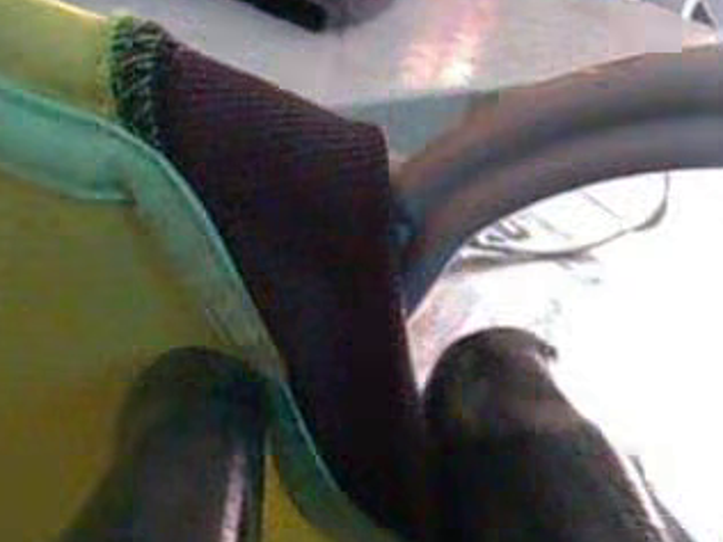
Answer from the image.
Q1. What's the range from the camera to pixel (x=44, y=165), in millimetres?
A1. 94

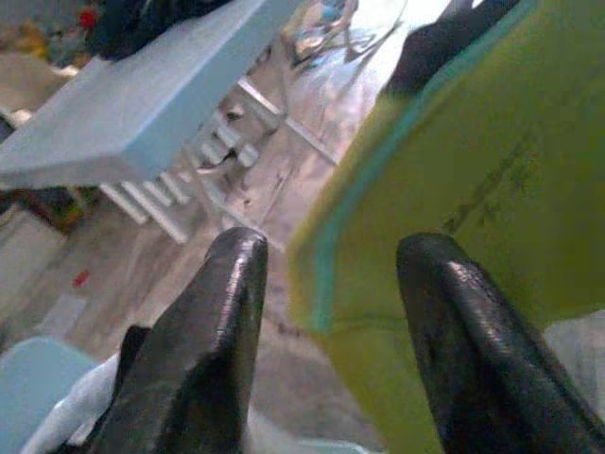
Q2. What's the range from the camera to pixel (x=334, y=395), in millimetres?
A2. 896

